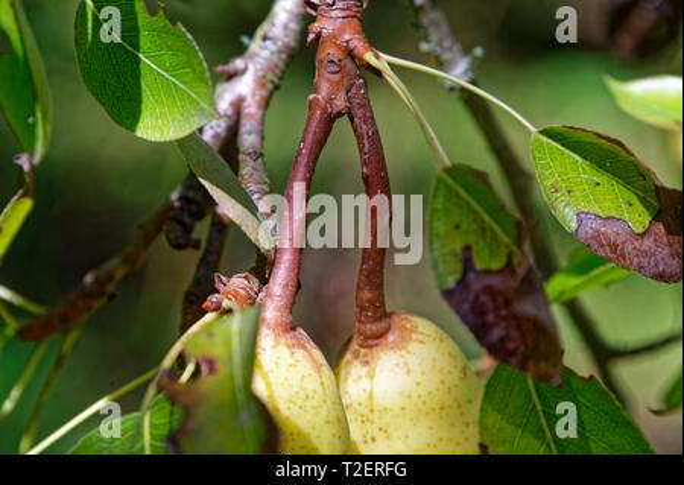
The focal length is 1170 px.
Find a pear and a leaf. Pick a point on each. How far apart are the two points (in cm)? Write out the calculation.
Pear: at (411, 393), depth: about 28.6 cm
Leaf: at (491, 274), depth: about 27.1 cm
Offset across the image: about 3.4 cm
Depth offset = 28.6 - 27.1 = 1.5 cm
Straight-line distance = sqrt(offset across the image^2 + depth offset^2) = sqrt(3.4^2 + 1.5^2) = 3.7 cm
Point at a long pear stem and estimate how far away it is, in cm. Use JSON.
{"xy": [376, 218], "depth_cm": 28.3}
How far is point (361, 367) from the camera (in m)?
0.29
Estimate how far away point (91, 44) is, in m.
0.29
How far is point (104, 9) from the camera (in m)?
0.29
